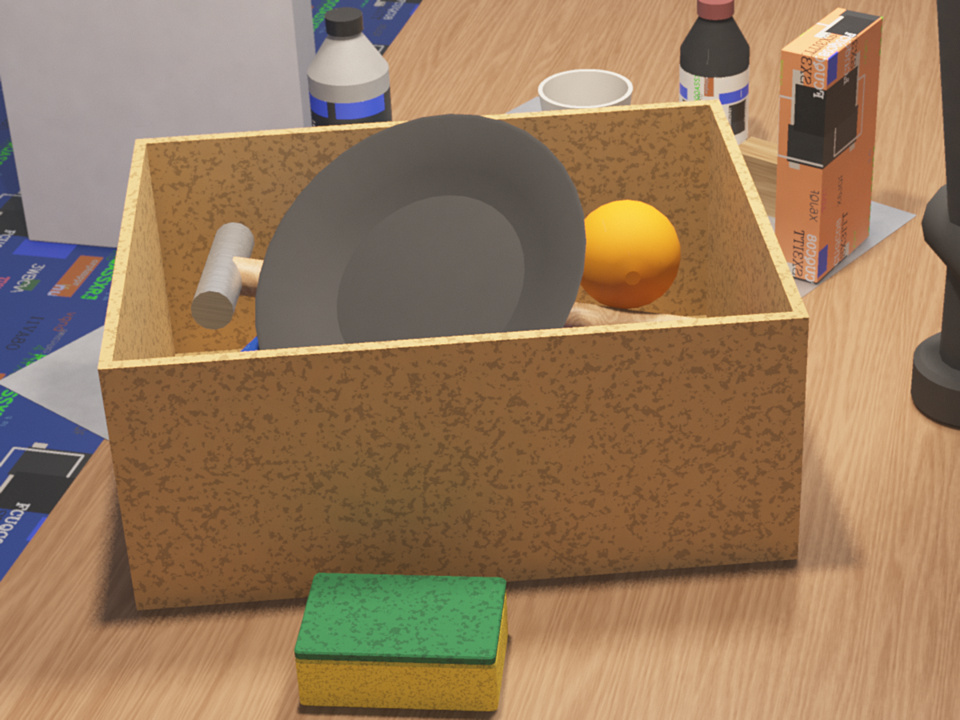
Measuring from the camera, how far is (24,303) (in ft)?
9.23

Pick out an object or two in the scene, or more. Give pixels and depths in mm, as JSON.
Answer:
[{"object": "box", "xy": [826, 142], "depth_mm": 1481}, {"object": "sponge", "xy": [402, 642], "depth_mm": 1141}]

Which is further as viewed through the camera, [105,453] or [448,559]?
[105,453]

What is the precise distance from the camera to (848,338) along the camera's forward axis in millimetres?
1473

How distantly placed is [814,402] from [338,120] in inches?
18.51

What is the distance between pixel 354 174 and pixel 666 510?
306mm

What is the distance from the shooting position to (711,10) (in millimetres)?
1644

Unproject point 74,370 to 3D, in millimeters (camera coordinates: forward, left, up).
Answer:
(1479, 290, -7)

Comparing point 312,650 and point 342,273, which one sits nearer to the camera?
point 312,650

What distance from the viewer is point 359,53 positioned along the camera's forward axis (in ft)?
5.35

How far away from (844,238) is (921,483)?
295 mm

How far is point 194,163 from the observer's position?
4.624ft

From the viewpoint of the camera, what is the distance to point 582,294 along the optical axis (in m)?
1.49

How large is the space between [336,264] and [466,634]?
0.969 ft

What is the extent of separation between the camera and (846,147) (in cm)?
151.4

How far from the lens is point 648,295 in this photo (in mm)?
1338

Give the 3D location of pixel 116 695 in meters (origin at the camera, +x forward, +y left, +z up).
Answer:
(1.174, 0.207, -0.191)

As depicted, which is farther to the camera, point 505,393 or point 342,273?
point 342,273
